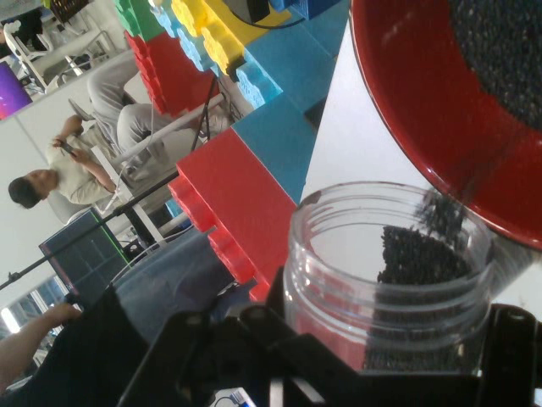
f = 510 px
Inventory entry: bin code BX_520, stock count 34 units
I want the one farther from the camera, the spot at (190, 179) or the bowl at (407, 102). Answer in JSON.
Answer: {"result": "spot at (190, 179)"}
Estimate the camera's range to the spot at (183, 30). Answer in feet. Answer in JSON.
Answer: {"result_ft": 4.6}
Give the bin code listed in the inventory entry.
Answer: The bin code is BX_520.
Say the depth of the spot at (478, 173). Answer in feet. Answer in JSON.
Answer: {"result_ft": 0.8}
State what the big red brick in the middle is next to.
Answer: A blue brick
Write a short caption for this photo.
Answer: Dark granules are poured into a clear jar near large colorful bricks while people sit in the background.
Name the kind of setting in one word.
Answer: Indoors
